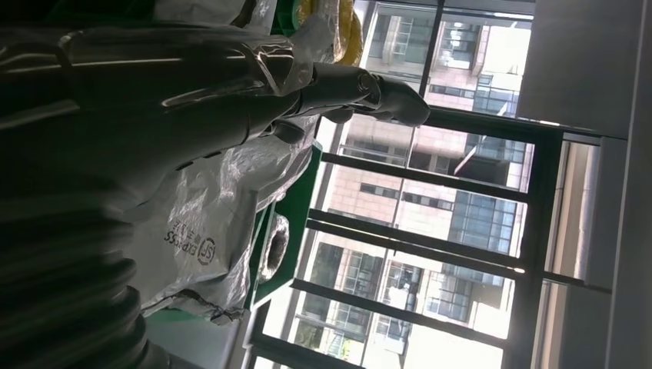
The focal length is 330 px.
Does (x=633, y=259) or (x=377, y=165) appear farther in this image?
(x=377, y=165)

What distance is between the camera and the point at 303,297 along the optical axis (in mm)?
2859

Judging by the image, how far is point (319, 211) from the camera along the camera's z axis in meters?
2.980

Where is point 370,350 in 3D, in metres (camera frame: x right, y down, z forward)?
(0.357, 1.288, 2.618)

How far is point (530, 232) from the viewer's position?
2.416 metres

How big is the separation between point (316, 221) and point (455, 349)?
1470 mm

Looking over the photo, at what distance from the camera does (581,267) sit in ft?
7.476

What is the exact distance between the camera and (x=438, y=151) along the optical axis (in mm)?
2807

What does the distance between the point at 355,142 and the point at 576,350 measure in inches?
86.25

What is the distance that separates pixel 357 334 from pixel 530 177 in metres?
1.823

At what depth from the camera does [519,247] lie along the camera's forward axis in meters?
2.434

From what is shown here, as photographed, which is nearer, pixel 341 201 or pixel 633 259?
pixel 633 259

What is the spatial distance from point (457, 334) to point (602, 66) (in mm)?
2230

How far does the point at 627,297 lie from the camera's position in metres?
2.013

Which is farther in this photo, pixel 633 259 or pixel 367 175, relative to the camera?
pixel 367 175

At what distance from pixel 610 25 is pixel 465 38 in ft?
3.335

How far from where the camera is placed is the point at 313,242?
9.629 feet

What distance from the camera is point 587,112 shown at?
237.0 centimetres

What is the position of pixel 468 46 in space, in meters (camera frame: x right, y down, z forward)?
(1.290, -1.268, 2.975)

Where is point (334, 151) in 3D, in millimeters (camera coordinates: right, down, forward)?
(91, -330, 3085)

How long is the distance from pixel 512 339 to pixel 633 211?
114.4cm
